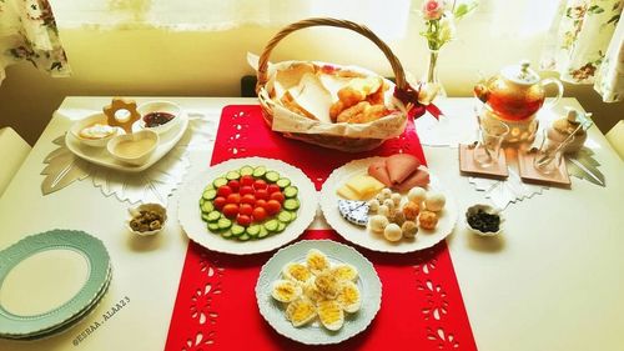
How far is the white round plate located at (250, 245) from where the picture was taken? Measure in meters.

Around 1.249 meters.

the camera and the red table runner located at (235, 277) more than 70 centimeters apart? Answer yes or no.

yes

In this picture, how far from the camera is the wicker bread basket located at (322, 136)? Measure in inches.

I'd say 56.3 inches.

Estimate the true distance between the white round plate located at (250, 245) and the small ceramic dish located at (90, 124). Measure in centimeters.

It comes to 49.9 centimeters.

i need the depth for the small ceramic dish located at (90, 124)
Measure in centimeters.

The small ceramic dish located at (90, 124) sits about 149.1 centimeters away.

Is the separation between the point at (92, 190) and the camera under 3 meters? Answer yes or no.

yes

